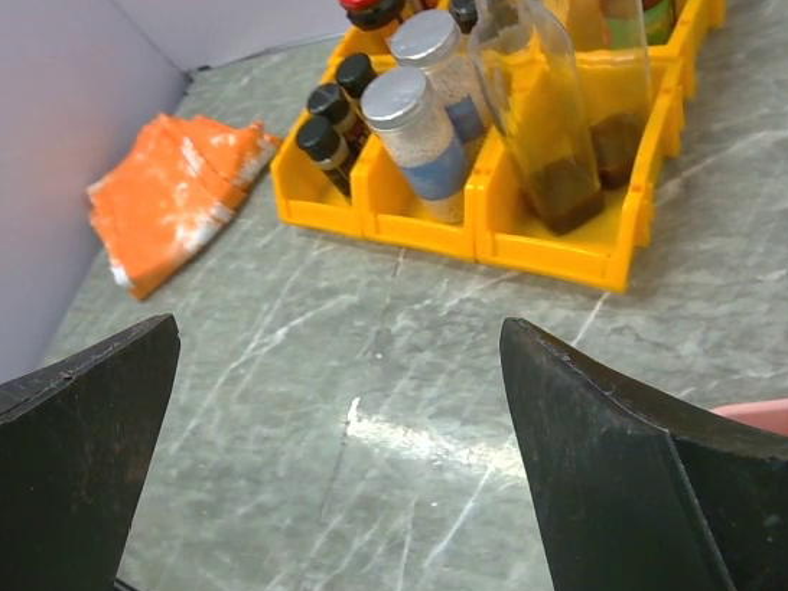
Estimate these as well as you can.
In image terms, is the blue label at (436, 180) left of the end effector?
[A] Yes [B] No
=> B
In image terms, is the yellow six-bin rack at (500, 234) left of the end effector?
[A] No [B] Yes
=> A
Along the gripper's pointing direction, how far is the fingertip plane from the yellow six-bin rack at (500, 234)?
[A] 6.6 centimetres [B] 23.2 centimetres [C] 12.3 centimetres
=> B
How much further along its pointing direction must the tool tip go to reach the level of the blue label at (436, 180)?
[A] 78.1 centimetres [B] 28.9 centimetres [C] 17.5 centimetres [D] 47.5 centimetres
=> B
